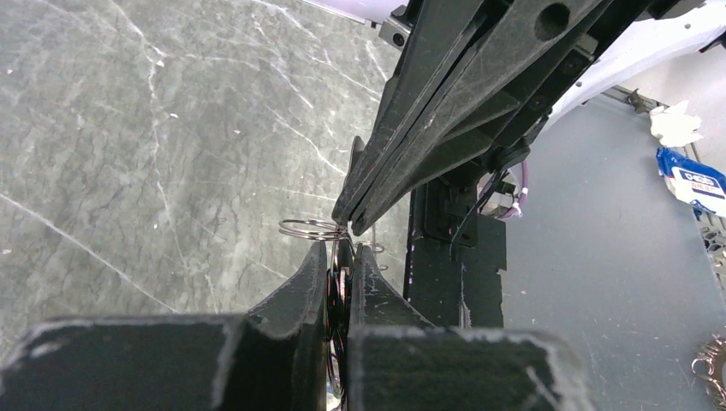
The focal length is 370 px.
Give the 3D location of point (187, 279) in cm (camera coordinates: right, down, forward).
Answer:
(-15.8, 6.5, 33.1)

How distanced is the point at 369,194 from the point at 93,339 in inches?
3.51

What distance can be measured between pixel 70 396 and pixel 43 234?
0.375 meters

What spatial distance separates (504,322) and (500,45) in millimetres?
372

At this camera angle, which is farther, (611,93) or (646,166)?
(611,93)

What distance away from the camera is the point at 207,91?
42.4 cm

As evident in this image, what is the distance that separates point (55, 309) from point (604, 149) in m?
0.744

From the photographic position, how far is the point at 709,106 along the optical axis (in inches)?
31.53

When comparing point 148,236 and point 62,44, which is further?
point 62,44

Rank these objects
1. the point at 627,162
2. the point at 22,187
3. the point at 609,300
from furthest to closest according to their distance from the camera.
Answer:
1. the point at 627,162
2. the point at 609,300
3. the point at 22,187

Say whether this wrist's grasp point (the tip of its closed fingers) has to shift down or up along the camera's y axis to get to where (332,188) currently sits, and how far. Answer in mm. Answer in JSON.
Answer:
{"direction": "up", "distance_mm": 39}

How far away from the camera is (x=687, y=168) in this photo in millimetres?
646

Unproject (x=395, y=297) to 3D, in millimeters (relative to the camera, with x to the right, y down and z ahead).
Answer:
(8, 22, 91)

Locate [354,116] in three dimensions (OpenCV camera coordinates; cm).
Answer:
(-0.9, -11.8, 47.6)

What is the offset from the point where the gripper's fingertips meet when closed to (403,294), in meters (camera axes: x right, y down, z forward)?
(0.050, 0.075, 0.244)

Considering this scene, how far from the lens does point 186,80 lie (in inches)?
16.60

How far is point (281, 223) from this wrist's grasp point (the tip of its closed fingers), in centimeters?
23.9

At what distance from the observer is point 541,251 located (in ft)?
1.544

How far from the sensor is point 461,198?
45.5 cm

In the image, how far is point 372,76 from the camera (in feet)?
1.702

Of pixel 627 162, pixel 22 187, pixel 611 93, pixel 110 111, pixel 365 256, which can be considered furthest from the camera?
pixel 611 93

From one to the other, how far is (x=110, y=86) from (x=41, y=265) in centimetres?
19.7

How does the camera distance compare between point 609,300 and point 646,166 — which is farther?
point 646,166

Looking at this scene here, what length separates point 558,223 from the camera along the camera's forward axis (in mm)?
503

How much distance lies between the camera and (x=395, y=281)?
0.393 m

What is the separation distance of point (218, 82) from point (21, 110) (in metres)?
0.186

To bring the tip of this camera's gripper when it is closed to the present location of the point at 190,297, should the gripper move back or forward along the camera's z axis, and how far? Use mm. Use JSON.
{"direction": "forward", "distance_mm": 176}
